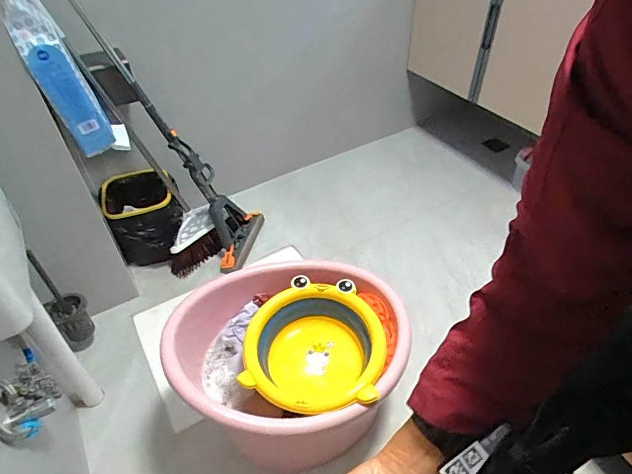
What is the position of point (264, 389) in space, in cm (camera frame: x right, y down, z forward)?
(-9.8, 29.4, 82.2)

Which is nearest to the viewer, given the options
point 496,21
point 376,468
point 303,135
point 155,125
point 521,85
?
point 376,468

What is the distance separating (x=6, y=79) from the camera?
2.885ft

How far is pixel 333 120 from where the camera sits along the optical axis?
1.843m

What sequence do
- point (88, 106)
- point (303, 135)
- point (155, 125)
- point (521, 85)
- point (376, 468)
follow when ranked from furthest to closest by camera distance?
point (303, 135) > point (521, 85) > point (155, 125) > point (88, 106) > point (376, 468)

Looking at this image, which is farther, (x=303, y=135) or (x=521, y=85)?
(x=303, y=135)

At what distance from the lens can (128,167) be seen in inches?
53.10

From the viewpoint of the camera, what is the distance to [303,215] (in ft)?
5.372

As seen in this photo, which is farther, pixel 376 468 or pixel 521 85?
pixel 521 85

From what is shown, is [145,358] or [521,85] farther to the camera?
[521,85]

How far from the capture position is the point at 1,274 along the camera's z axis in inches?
27.63

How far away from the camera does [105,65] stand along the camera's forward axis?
3.731 ft

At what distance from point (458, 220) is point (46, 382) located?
137.3 centimetres

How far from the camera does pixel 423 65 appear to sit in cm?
175.4

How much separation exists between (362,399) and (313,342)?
0.212 meters

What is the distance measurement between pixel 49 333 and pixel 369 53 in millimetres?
1434

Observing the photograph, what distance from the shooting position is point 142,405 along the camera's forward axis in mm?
1128

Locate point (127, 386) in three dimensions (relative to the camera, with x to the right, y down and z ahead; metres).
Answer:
(-0.514, 0.407, 1.161)

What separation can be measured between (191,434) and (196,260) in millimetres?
570

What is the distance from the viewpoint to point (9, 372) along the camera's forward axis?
75.8cm

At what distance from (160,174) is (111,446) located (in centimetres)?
79.7

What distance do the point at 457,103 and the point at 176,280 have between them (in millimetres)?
1439

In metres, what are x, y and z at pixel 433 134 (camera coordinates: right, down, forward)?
(0.527, -0.458, 1.905)
